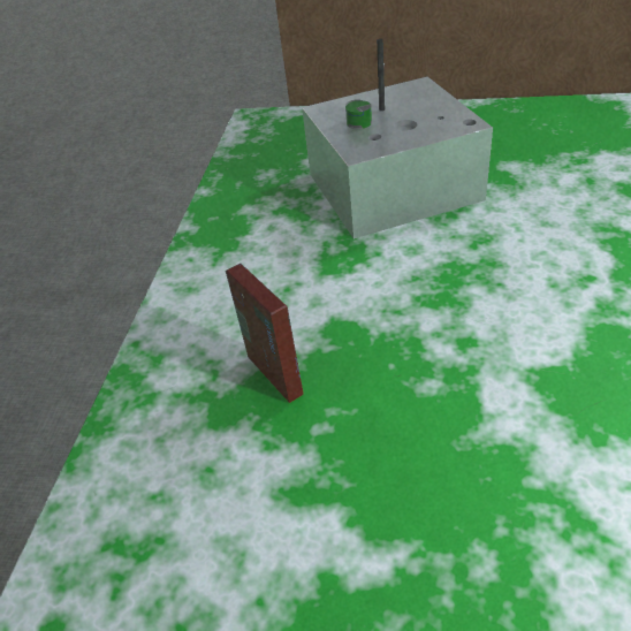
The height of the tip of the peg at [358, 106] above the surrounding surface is 1.4 cm.
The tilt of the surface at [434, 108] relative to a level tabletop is 0 degrees.
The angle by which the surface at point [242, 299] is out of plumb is 0 degrees.
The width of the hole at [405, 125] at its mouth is 1.8 cm.
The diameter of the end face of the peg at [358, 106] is 2.1 cm.
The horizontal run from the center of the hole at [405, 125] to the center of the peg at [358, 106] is 3.8 cm.
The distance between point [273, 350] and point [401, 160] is 19.6 cm.
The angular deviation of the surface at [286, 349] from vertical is 0 degrees.
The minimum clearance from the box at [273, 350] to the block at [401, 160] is 13.5 cm.
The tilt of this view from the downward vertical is 47 degrees.
